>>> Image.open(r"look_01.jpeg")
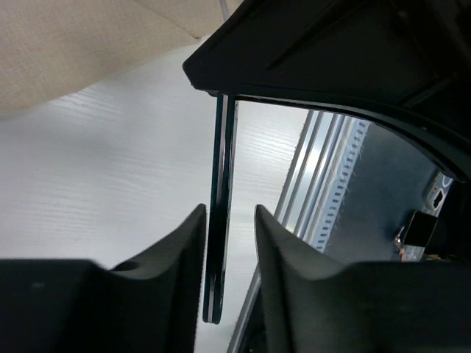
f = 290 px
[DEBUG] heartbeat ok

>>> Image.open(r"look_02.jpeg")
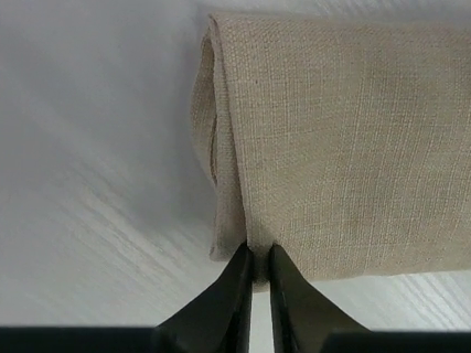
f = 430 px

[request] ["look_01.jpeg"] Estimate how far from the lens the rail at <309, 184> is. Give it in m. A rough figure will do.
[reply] around 0.40 meters
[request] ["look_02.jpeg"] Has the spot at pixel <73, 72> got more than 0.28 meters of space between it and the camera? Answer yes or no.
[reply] no
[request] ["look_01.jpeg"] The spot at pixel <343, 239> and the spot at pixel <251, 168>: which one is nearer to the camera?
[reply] the spot at pixel <251, 168>
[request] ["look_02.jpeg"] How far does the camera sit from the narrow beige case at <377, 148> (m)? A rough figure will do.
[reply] around 0.14 meters
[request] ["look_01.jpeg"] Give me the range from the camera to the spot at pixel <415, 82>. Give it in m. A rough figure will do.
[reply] around 0.09 meters
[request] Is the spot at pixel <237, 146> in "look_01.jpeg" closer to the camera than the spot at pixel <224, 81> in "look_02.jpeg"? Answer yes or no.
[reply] no
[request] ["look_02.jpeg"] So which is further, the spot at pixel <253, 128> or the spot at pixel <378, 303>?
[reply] the spot at pixel <378, 303>
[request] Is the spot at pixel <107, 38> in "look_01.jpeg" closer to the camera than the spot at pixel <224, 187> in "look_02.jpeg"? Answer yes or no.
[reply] no
